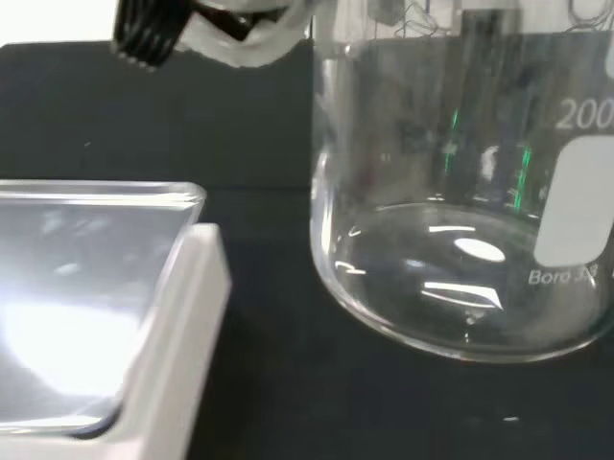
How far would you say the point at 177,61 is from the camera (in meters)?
0.668

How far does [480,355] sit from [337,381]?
78 millimetres

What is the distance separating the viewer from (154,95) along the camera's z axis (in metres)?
0.599

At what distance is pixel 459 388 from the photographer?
0.304 meters

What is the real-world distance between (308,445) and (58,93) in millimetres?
487

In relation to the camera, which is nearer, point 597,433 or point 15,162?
point 597,433

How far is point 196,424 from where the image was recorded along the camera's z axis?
0.293 metres

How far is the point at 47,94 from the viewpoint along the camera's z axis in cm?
61.1

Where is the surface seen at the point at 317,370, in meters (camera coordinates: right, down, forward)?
(0.004, 0.076, 0.317)

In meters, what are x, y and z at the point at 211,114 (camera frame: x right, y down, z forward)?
(-0.094, -0.112, 0.562)

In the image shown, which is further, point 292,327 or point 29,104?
point 29,104

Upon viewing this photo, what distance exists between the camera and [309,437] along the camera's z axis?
28.5 cm

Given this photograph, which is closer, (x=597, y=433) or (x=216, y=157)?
(x=597, y=433)

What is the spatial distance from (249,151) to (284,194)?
0.241ft

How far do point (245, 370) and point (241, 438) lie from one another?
0.041m

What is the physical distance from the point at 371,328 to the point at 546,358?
0.310 feet

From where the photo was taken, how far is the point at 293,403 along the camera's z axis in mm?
300

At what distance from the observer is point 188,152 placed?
0.506 metres

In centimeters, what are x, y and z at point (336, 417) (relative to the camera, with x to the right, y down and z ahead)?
(1.3, 9.3, 29.3)

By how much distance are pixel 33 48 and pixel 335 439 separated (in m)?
0.643

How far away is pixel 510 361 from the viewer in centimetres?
31.5
